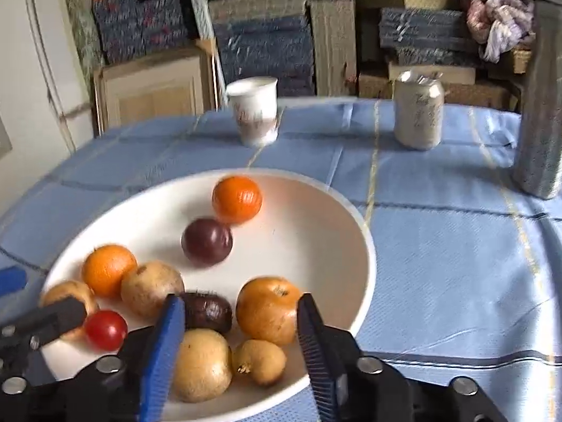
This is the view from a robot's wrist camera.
Question: Which side of the image would the dark fruit at pixel (207,239) move toward on its way to the white plate at pixel (309,237), the left or the right?
Answer: Right

Question: Is it left or right that the red tomato at pixel (106,329) needs to move in order to be horizontally centred in the image?
Answer: Right

Question: With the red tomato at pixel (106,329) as the fixed target, is the white plate at pixel (309,237) moved down or up in the image?
Answer: Down

